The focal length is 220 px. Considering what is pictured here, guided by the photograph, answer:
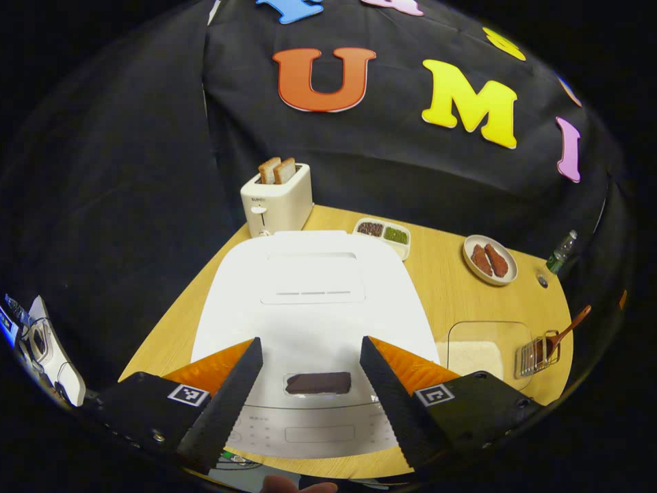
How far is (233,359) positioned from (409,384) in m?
0.10

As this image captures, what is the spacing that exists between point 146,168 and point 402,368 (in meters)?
0.76

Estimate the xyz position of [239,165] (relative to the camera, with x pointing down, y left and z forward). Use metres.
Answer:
(-0.338, 0.320, 0.701)

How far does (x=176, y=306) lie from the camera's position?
0.35 m

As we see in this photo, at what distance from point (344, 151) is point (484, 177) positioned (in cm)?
47.2

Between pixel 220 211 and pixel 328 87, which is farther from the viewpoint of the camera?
pixel 220 211

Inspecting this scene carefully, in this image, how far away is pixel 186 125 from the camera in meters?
0.48

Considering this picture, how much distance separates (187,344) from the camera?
28.9cm

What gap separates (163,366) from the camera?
24.1cm

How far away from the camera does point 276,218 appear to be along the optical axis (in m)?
0.46

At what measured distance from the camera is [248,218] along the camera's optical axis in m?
0.48

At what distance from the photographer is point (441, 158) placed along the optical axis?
0.56m

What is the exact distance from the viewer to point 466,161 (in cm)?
54.0

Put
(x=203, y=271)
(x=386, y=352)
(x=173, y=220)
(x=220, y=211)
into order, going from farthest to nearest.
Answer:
(x=220, y=211) → (x=173, y=220) → (x=203, y=271) → (x=386, y=352)

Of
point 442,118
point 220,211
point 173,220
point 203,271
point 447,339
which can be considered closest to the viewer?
point 447,339

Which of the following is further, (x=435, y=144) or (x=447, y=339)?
(x=435, y=144)

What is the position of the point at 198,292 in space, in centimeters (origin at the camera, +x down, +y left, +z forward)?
(10.6, 26.7, 38.5)

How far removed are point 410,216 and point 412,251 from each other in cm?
23.6

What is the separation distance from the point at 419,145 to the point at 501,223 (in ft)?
1.46

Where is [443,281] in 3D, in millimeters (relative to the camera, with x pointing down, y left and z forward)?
(90, -265, 446)

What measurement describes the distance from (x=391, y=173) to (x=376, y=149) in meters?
0.10

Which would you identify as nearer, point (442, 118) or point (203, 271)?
point (203, 271)

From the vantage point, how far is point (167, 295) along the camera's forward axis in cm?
67.1
